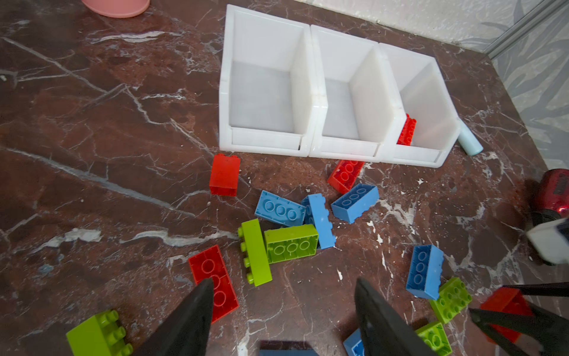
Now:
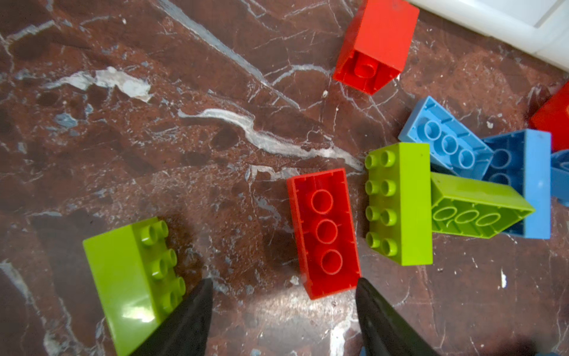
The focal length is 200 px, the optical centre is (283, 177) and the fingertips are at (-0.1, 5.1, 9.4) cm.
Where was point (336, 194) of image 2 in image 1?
[215, 259]
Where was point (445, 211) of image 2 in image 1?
[278, 248]
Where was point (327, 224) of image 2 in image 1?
[214, 277]
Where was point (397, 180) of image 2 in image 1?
[245, 242]
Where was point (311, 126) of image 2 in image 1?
[203, 223]
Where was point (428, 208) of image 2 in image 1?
[264, 251]
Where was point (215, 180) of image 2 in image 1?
[147, 274]
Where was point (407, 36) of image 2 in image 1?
[236, 171]
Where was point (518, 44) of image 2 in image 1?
[298, 155]
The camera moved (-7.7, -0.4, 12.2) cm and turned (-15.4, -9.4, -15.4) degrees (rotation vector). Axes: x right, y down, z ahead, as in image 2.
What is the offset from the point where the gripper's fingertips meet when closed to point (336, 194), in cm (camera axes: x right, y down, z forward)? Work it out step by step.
In image 1: (215, 259)
Lens distortion: small
Corrected for the turn = (215, 259) rotated by (15.4, 9.4, 15.4) degrees = (242, 185)
Disparity in x = 242 - 336 = -94 px
Pixels from centre = 242 - 283 = -41 px
Depth = (focal length × move right - pixels from centre × move ahead) / disparity = (200 × (-7.7) - (-41) × 12.2) / (-94) = (-1540 - (-500.2)) / (-94) = -1039.8 / (-94) = 11.1 cm
Right of the camera = (x - centre x) × depth / focal length = (336 - 283) × 11.1 / 200 = 2.9 cm
Down from the camera = (y - centre y) × depth / focal length = (194 - 177) × 11.1 / 200 = 0.9 cm
From the fingertips = (right, down, depth) - fingertips = (2.9, 0.9, 11.1) - (-0.1, 5.1, 9.4) = (3.0, -4.2, 1.7) cm
Is that point where the fingertips would close? no
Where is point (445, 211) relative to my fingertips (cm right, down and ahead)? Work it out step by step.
In image 1: (278, 248)
Lens distortion: small
Corrected for the turn = (278, 248) rotated by (15.4, 9.4, 15.4) degrees = (299, 193)
Disparity in x = 299 - 445 = -146 px
Pixels from centre = 299 - 283 = 16 px
Depth = (focal length × move right - pixels from centre × move ahead) / disparity = (200 × (-7.7) - 16 × 12.2) / (-146) = (-1540 - 195.2) / (-146) = -1735.2 / (-146) = 11.9 cm
Right of the camera = (x - centre x) × depth / focal length = (445 - 283) × 11.9 / 200 = 9.6 cm
Down from the camera = (y - centre y) × depth / focal length = (211 - 177) × 11.9 / 200 = 2.0 cm
From the fingertips = (right, down, depth) - fingertips = (9.6, 2.0, 11.9) - (-0.1, 5.1, 9.4) = (9.7, -3.1, 2.5) cm
Is that point where the fingertips would close? no
